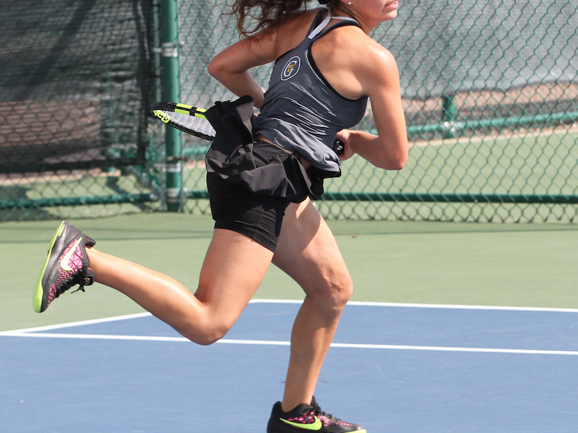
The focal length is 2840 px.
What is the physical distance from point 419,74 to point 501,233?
16.6 ft

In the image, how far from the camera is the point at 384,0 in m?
8.95

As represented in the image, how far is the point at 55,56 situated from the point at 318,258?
11.5 m

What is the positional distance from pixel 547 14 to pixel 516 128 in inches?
126

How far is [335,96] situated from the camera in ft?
28.8

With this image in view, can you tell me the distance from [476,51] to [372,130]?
1766 mm

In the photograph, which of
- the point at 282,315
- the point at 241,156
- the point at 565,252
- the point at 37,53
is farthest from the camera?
the point at 37,53

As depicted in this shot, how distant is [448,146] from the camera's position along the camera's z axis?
85.6 feet

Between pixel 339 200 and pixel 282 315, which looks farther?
pixel 339 200

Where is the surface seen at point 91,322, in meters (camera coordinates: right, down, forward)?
(-0.94, 0.50, 13.48)

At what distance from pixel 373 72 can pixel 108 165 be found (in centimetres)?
1235

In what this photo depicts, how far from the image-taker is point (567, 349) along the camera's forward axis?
1182cm

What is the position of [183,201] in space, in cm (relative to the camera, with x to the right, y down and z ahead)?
(-79, -11, 2128)

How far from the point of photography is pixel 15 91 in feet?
66.3

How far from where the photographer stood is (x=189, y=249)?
1803 cm

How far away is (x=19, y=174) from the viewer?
2052cm

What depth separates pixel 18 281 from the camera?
15.9m

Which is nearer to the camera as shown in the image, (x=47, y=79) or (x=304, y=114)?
(x=304, y=114)

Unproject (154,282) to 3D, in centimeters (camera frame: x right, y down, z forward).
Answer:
(-40, 20, 858)

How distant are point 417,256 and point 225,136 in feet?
27.0

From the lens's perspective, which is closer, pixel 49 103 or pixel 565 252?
pixel 565 252

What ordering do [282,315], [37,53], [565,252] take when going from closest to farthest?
[282,315], [565,252], [37,53]

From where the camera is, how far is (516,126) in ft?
88.4
